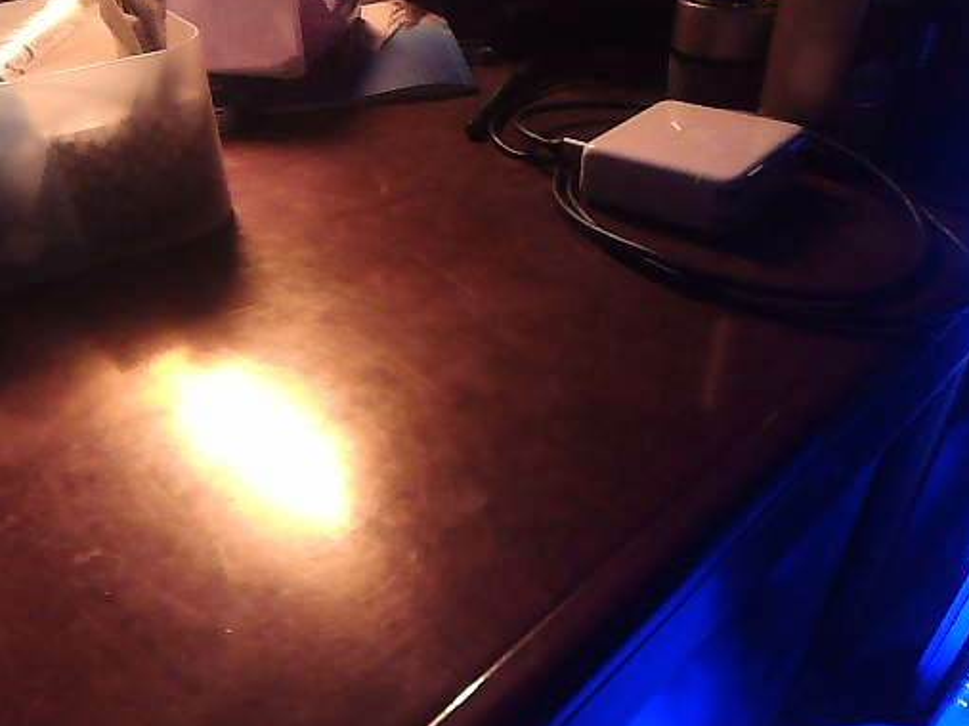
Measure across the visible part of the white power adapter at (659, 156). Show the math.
Real span: about 8.7 cm
Opposite edges: (592, 141), (778, 184)
Apparent span = sqrt((778 - 592)^2 + (184 - 141)^2) = 191 px
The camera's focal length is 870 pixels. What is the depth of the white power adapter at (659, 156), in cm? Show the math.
Distance from the camera = focal length * real span / apparent span = 870 * 8.7 / 191 = 39.6 cm
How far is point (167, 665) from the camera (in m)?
0.22
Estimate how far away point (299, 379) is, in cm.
32.4
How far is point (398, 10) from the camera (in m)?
0.64
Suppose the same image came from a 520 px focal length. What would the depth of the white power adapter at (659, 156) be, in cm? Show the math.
Distance from the camera = focal length * real span / apparent span = 520 * 8.7 / 191 = 23.7 cm
